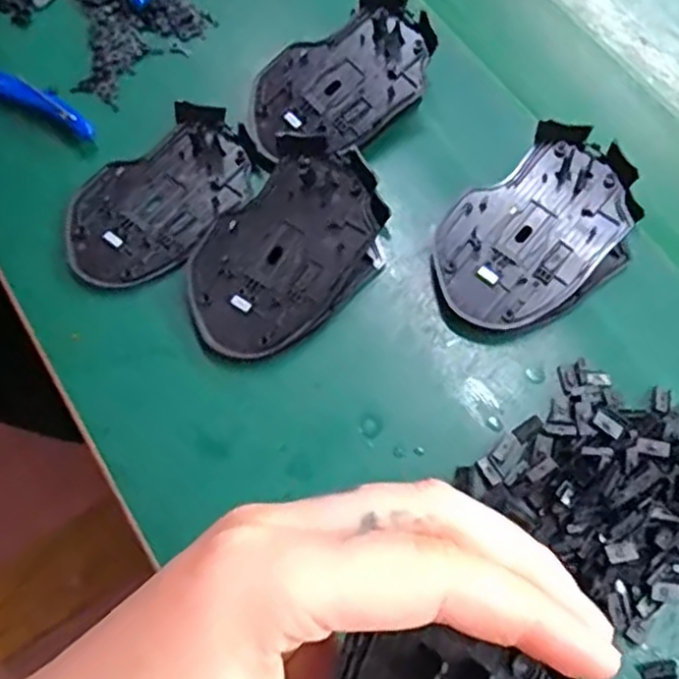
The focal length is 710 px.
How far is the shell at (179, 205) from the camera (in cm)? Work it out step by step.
Opposite edges: (74, 275), (243, 125)
Physical span ≈ 12.4 cm
Span in the image = √((243 - 74)² + (275 - 125)²) = 226 px
Distance = focal length × physical span / span in the image = 710 × 12.4 / 226 = 39.0 cm
